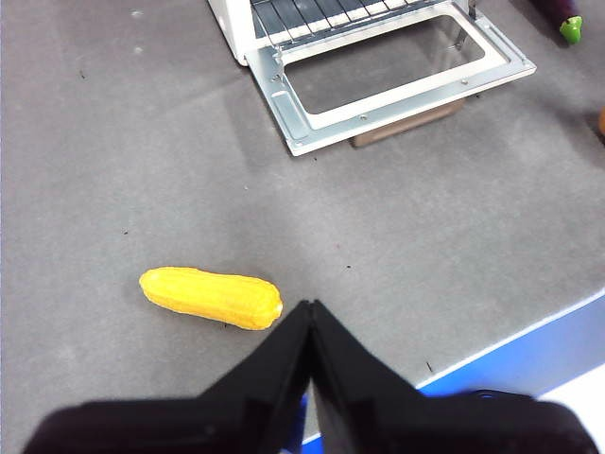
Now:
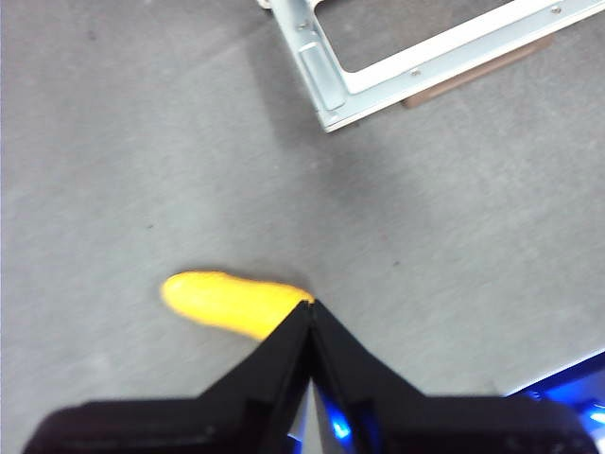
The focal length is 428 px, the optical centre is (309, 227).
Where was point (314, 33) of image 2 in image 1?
[283, 85]
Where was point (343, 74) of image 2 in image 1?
[307, 115]
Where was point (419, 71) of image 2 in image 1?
[365, 117]
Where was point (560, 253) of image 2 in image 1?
[475, 259]
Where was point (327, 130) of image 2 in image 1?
[294, 153]
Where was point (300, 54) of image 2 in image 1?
[272, 99]
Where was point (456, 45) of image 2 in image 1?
[393, 100]
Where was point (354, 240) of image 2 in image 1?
[313, 247]
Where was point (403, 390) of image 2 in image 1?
on the gripper
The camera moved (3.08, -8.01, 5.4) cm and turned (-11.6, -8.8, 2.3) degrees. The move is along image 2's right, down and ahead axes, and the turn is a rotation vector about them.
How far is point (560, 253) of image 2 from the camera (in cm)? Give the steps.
Match in image 1: (475, 259)
Lens distortion: small
Without the rotation = (475, 259) rotated by (11.6, 8.8, -2.3) degrees = (557, 162)
Shift in y = 162 - 253 = -91 px
Pixels from centre = 162 - 227 = -65 px
Depth = (focal length × move down - pixels from centre × move ahead) / shift = (428 × (-8.01) - (-65) × 5.4) / (-91) = (-3428.28 - (-351)) / (-91) = -3077.28 / (-91) = 33.8 cm
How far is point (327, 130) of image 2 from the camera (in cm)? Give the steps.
Match in image 1: (294, 153)
Lens distortion: small
Without the rotation = (294, 153) rotated by (11.6, 8.8, -2.3) degrees = (356, 58)
Shift in y = 58 - 130 = -72 px
Pixels from centre = 58 - 227 = -169 px
Depth = (focal length × move down - pixels from centre × move ahead) / shift = (428 × (-8.01) - (-169) × 5.4) / (-72) = (-3428.28 - (-912.6)) / (-72) = -2515.68 / (-72) = 34.9 cm
